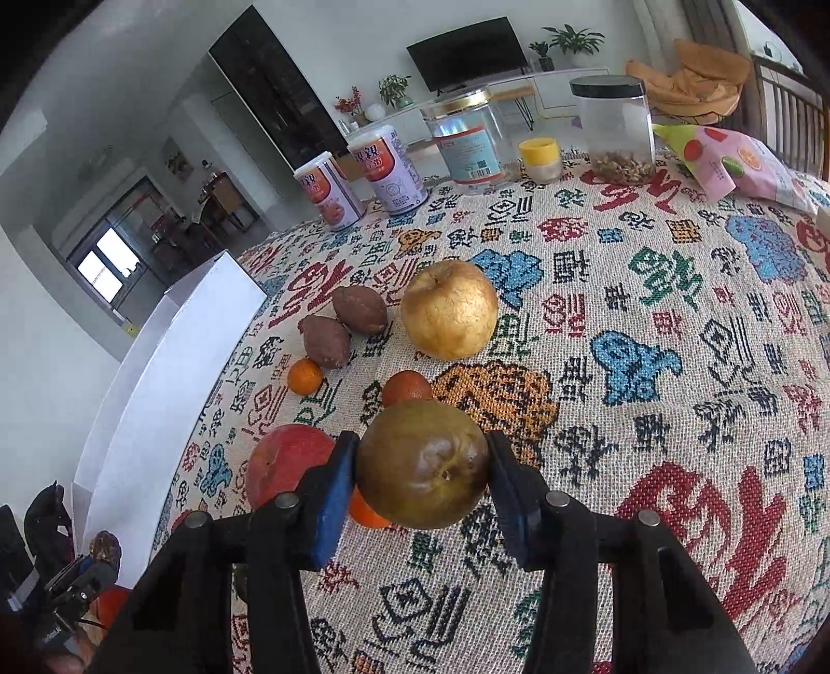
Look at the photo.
> The yellow pear at (449, 311) width (centimetres)? Leave out the unit.
5.9
> ok so the yellow pear at (449, 311) and the brownish-green round fruit at (423, 464), which one is further away from the camera in this shot
yellow pear
> Could you check which is nearer to the camera, the blue label at (470, 143) or the small orange at (305, 376)?
small orange
> What is the Euclidean distance between the small orange at (305, 376) and the blue label at (470, 143) (centimetres)? Leave out the unit.
29.2
> In terms of depth, which comes first from the camera: the black-lidded jar at (615, 130) or the small yellow-lidded jar at (541, 158)?
black-lidded jar
